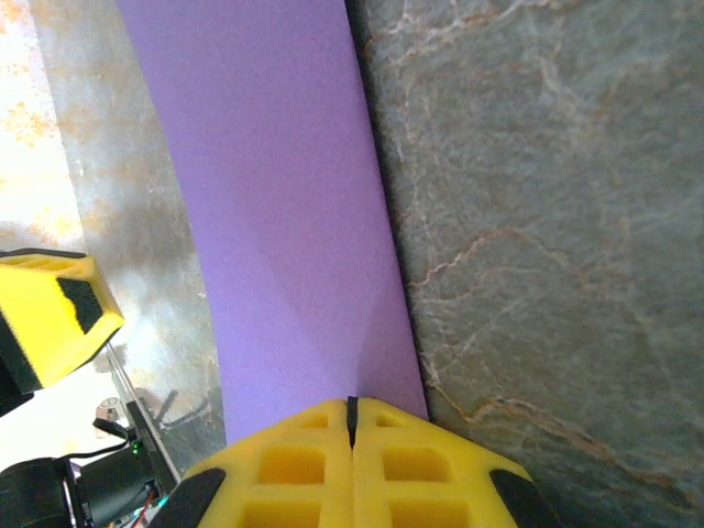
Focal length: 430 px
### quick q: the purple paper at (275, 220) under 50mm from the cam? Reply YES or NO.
NO

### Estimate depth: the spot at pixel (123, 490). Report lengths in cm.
Estimated at 41.4cm.

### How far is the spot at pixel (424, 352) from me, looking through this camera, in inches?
Somewhere near 3.1in.

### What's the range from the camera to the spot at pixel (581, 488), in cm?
Close to 5.8cm.

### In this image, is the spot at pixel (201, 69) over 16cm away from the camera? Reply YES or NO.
NO

